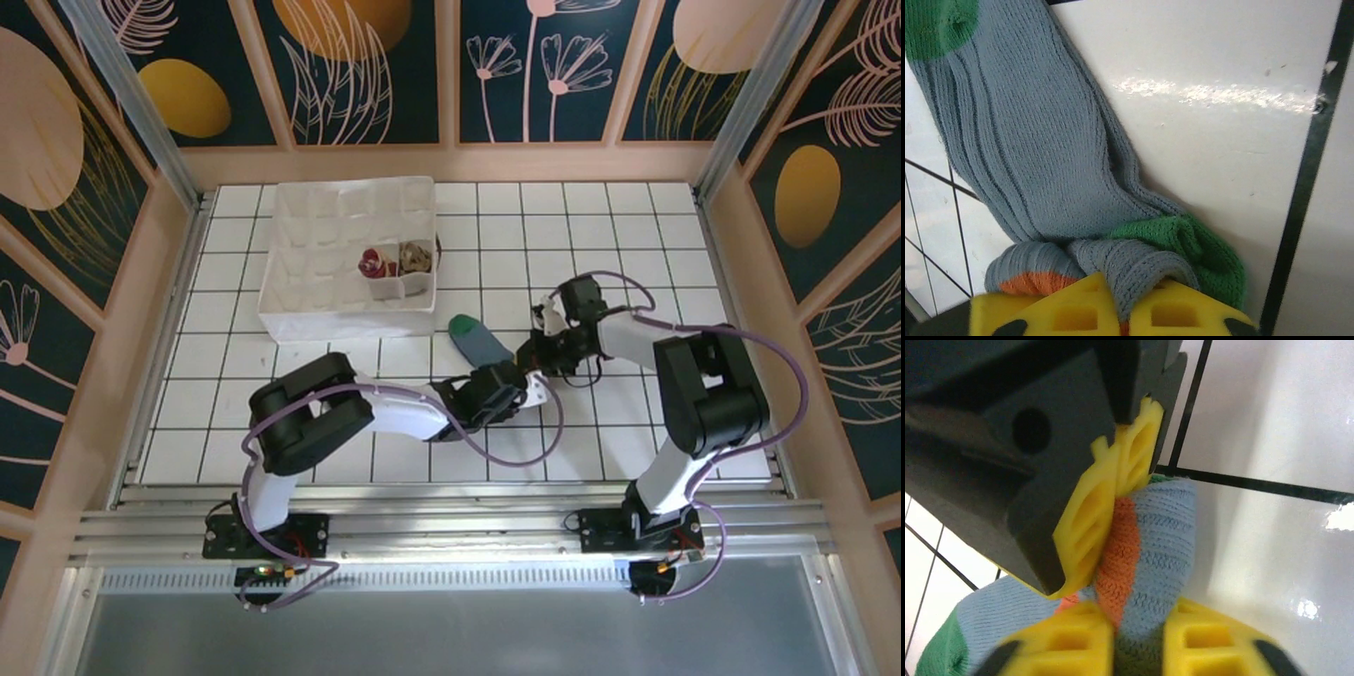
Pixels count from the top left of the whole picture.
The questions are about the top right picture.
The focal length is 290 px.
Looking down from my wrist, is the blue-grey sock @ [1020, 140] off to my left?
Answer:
yep
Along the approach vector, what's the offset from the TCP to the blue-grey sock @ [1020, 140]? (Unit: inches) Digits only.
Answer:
1.8
